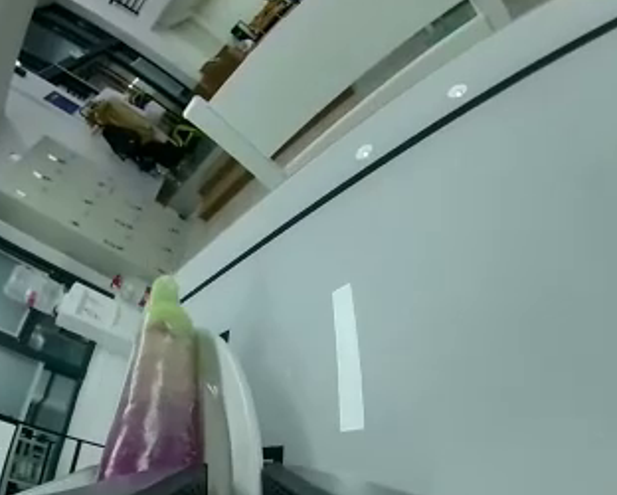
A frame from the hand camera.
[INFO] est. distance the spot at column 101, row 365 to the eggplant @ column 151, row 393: 2.88 m.
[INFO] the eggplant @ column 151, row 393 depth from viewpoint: 0.10 m.
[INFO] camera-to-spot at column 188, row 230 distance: 3.00 m.
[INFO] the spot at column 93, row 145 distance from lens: 2.91 m.
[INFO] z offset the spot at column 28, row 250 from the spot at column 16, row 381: 0.37 m.
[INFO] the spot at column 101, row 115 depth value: 2.85 m.
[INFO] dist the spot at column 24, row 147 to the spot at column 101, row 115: 0.93 m.
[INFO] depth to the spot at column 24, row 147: 2.23 m.
